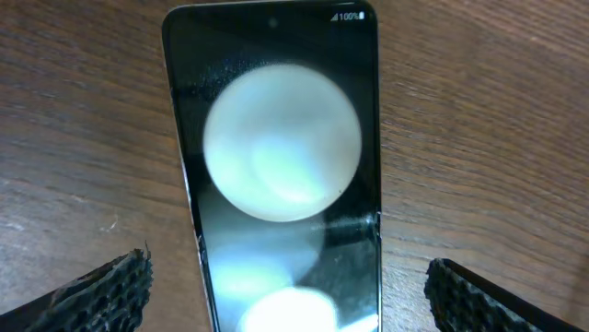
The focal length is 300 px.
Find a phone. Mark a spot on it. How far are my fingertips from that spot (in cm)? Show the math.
Where the fingertips would meet: at (292, 272), depth ≈ 9.5 cm
Phone: at (272, 61), depth ≈ 10.5 cm
Forward = object depth - fingertip depth = 10.5 - 9.5 = 1.0 cm
Right of the fingertips ≈ -0.7 cm
Down from the fingertips ≈ -7.0 cm
Straight-line distance = sqrt(forward^2 + right^2 + down^2) = sqrt(1.0^2 + (-0.7)^2 + (-7.0)^2) = 7.1 cm
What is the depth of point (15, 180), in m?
0.110
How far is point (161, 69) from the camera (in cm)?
10.9
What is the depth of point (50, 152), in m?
0.110
